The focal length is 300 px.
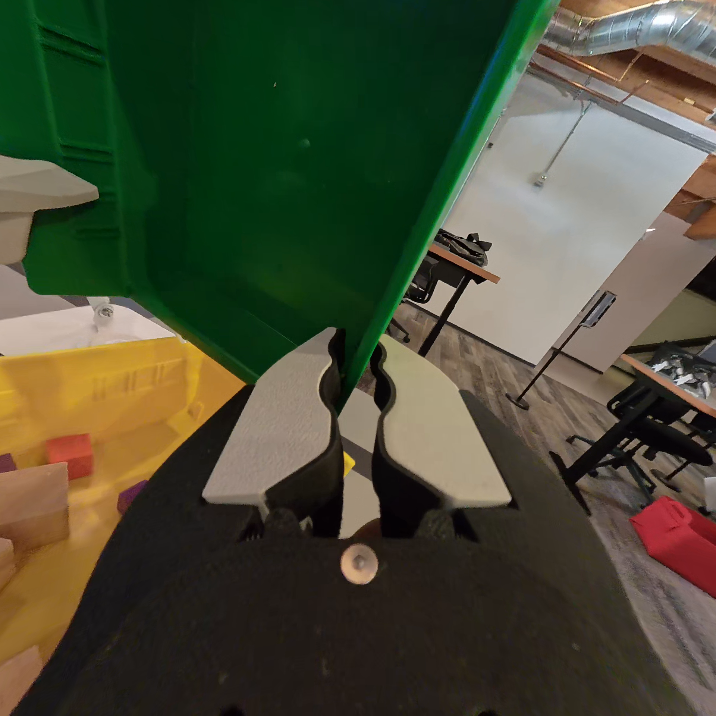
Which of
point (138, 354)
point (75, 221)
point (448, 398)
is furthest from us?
point (138, 354)

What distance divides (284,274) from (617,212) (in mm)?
4901

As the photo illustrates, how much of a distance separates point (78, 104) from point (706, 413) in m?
2.394

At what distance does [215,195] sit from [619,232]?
493.9 cm

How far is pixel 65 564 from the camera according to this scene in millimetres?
206

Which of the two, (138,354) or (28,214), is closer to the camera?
(28,214)

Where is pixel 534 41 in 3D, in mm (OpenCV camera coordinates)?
(53, -95, 90)

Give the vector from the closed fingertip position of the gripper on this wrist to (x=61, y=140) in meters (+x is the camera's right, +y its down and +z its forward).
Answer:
(-0.159, -0.106, 0.016)

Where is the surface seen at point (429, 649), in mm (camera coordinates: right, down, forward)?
(10, 40, 41)

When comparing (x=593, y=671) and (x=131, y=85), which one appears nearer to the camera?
(x=593, y=671)

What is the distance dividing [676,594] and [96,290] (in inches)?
100.45

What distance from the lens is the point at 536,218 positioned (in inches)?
148.91

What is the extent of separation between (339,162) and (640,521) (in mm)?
2691

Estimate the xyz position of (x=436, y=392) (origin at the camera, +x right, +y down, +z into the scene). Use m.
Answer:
(0.024, 0.011, 0.092)

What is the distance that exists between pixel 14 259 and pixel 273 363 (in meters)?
0.155

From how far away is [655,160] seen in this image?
3329 mm

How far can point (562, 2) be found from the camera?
8.673 ft

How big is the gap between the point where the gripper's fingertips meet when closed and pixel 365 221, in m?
0.065

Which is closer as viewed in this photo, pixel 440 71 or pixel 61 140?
pixel 440 71

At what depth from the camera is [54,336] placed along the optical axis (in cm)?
36.4

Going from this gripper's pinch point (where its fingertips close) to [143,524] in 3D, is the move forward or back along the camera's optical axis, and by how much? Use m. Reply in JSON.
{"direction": "back", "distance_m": 0.086}

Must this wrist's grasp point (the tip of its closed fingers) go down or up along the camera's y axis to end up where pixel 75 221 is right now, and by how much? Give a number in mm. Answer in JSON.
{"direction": "up", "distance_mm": 72}

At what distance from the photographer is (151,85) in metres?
0.169

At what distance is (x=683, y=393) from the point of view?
1.498 m

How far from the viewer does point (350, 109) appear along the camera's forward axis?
0.145m

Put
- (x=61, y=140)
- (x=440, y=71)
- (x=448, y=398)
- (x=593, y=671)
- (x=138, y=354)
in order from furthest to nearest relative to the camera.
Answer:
(x=138, y=354)
(x=61, y=140)
(x=440, y=71)
(x=448, y=398)
(x=593, y=671)

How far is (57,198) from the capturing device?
0.160m
